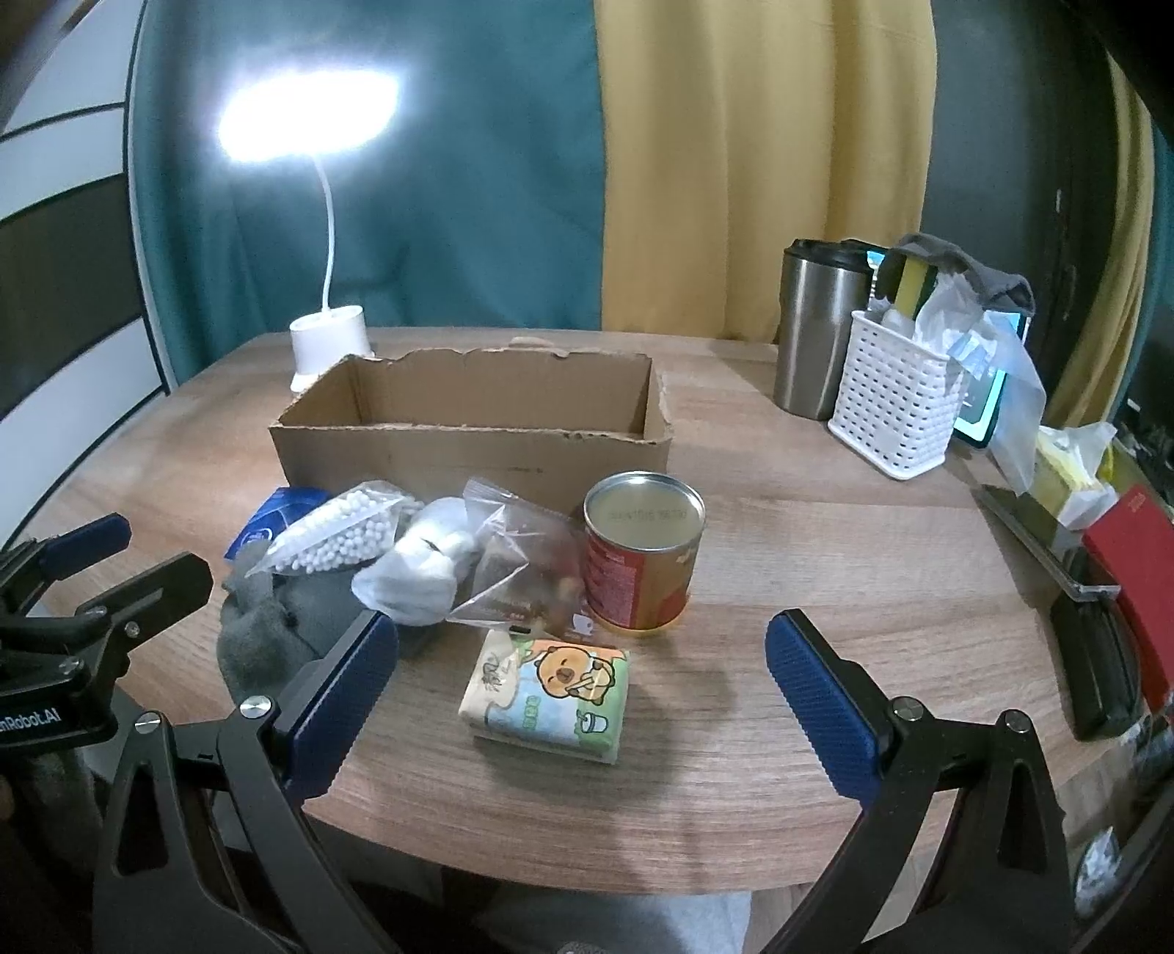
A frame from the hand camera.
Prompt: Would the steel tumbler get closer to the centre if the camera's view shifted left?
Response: No

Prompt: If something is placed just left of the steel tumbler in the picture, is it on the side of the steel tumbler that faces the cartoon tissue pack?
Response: Yes

